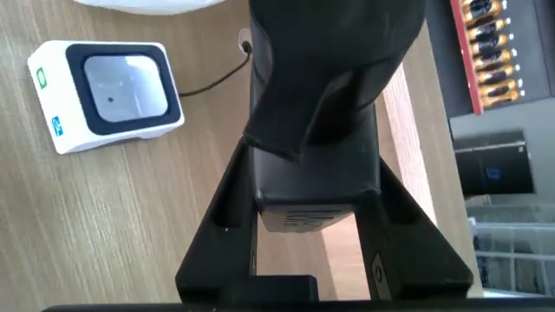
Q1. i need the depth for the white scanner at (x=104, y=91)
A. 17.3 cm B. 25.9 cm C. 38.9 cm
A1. B

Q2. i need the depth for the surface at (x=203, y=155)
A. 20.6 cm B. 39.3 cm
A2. B

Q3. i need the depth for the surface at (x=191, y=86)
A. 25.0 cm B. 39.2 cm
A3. B

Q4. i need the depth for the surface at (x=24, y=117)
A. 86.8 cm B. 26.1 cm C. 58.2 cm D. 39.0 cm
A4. B

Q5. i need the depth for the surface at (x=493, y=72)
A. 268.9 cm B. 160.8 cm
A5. B

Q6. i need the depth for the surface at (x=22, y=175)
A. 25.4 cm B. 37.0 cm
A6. A

